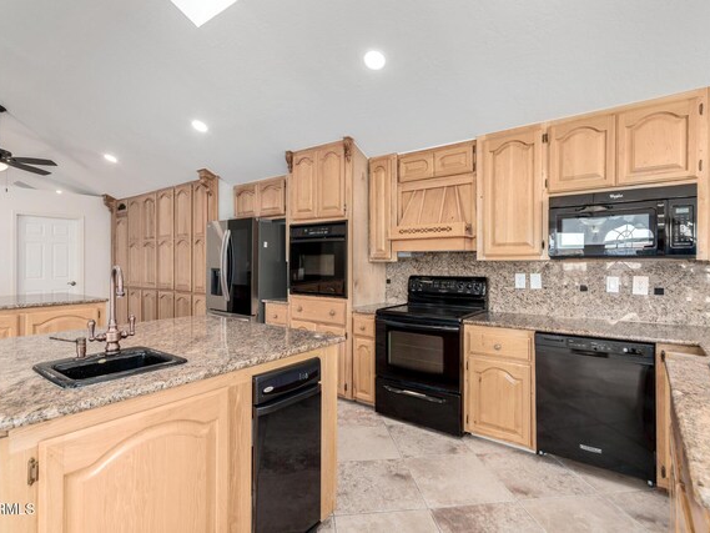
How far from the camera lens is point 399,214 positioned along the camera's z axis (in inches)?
129

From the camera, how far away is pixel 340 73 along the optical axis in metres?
2.53

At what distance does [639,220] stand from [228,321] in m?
2.52

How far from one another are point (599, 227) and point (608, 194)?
0.21 meters

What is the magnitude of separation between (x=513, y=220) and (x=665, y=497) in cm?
181

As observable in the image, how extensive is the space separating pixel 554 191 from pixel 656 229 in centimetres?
61

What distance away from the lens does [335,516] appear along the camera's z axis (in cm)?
189

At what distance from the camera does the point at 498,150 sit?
2.77 m

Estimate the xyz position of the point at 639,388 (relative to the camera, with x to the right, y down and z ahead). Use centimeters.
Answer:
(158, 68, 209)

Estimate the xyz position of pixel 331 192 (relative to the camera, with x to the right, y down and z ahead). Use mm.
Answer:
(-220, -670, 3341)

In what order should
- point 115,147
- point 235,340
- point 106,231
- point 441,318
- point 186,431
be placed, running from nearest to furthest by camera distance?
point 186,431 → point 235,340 → point 441,318 → point 115,147 → point 106,231

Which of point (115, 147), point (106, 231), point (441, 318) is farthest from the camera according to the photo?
point (106, 231)

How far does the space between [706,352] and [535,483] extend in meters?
1.13

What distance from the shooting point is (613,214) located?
2.29m

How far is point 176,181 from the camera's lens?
4.84 m

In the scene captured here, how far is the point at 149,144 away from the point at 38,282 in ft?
10.5

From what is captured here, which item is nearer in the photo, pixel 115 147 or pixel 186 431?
pixel 186 431

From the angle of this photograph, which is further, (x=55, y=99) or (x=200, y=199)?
(x=200, y=199)

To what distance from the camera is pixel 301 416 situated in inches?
62.6

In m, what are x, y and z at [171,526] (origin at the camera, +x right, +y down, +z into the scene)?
(-0.60, 0.85, 1.18)

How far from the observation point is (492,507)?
77.5 inches

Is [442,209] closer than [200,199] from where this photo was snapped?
Yes

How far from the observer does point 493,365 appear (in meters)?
2.56
